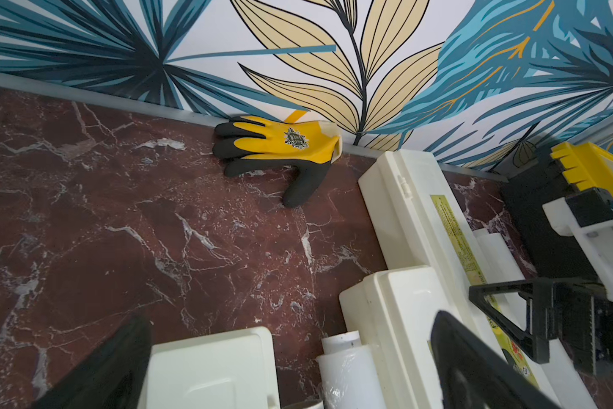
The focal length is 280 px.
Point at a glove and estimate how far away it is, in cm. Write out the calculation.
Position in the image: (264, 143)
Edges: (219, 158), (330, 165)
Apparent size = sqrt((330 - 219)**2 + (165 - 158)**2) = 111 px
Real size ~ 15.6 cm
Distance = focal length * real size / apparent size = 280 * 15.6 / 111 = 39.4 cm
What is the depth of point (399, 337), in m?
0.26
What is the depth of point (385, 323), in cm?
25.5
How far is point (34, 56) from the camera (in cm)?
32.6
